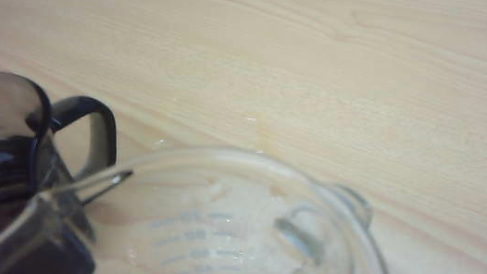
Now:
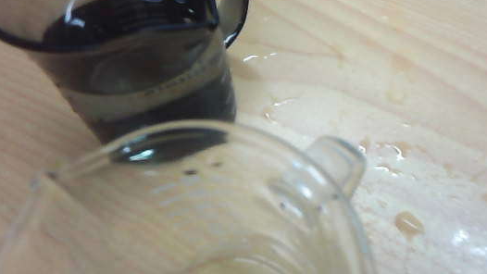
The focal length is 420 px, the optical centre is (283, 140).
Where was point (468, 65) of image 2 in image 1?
[335, 193]
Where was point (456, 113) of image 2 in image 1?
[324, 243]
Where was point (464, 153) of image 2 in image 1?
out of view
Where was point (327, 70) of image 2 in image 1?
[202, 208]
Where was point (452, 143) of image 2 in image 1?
out of view
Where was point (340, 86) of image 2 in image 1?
[214, 223]
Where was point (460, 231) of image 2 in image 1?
out of view
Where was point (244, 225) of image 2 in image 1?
out of view
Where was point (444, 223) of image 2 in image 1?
out of view
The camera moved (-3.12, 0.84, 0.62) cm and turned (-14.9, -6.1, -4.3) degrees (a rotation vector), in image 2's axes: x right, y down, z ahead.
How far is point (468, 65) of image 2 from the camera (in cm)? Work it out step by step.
In image 1: (335, 193)
Lens distortion: small
With the camera's turn undone = (335, 193) rotated by (14.9, 6.1, 4.3) degrees = (381, 89)
Disparity in x = 381 − 468 = -87 px
Pixels from centre = 381 − 283 = 98 px
Depth = (focal length × move right − pixels from centre × move ahead) / disparity = (420 × (-3.12) − 98 × 0.62) / (-87) = (-1310.4 − 60.76) / (-87) = -1371.16 / (-87) = 15.8 cm
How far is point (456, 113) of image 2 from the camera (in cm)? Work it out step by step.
In image 1: (324, 243)
Lens distortion: small
With the camera's turn undone = (324, 243) rotated by (14.9, 6.1, 4.3) degrees = (364, 137)
Disparity in x = 364 − 456 = -92 px
Pixels from centre = 364 − 283 = 81 px
Depth = (focal length × move right − pixels from centre × move ahead) / disparity = (420 × (-3.12) − 81 × 0.62) / (-92) = (-1310.4 − 50.22) / (-92) = -1360.62 / (-92) = 14.8 cm
